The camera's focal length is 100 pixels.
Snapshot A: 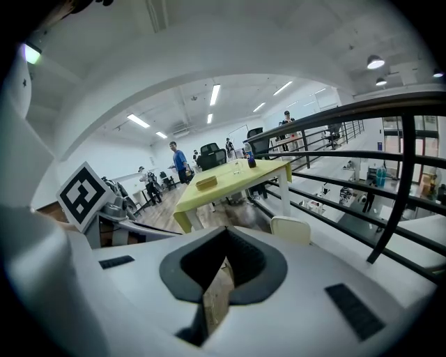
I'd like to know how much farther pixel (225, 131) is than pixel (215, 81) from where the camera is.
about 2.49 metres
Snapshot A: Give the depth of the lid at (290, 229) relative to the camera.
about 0.41 metres
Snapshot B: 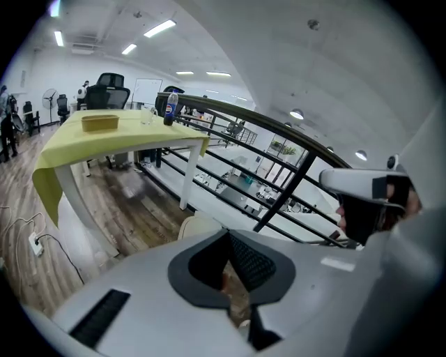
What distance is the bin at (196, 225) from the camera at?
about 0.51 metres
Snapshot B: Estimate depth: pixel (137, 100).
about 2.57 metres
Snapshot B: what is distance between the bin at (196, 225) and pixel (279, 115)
about 6.48 metres
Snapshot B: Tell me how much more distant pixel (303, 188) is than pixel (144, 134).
about 4.43 metres
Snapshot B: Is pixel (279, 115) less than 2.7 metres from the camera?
no
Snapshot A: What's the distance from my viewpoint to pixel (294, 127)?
about 0.62 metres
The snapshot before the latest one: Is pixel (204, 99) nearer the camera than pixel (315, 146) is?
no
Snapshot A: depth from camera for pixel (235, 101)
about 4.73 metres
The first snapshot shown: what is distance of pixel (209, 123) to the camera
about 5.32 metres
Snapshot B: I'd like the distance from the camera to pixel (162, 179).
about 1.13 metres
